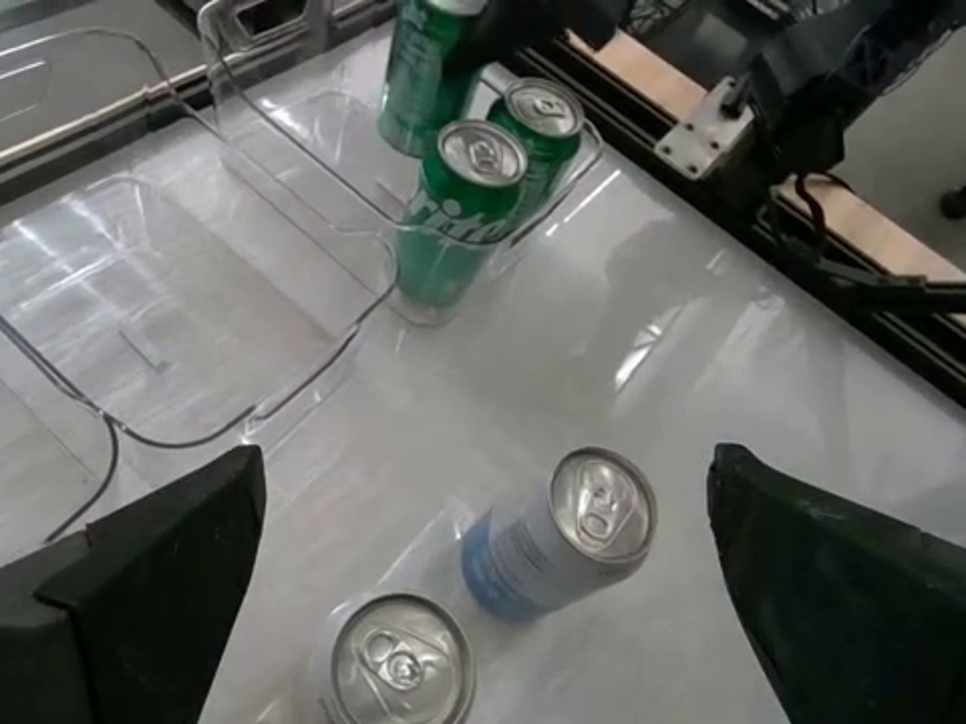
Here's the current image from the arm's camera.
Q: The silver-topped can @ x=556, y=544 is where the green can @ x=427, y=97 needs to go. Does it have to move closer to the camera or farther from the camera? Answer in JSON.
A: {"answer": "closer"}
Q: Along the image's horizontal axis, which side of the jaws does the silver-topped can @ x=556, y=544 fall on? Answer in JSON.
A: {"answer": "right"}
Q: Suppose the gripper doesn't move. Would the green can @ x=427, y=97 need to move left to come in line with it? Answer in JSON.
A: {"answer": false}
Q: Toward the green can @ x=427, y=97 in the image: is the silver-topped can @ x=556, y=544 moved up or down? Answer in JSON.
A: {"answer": "up"}
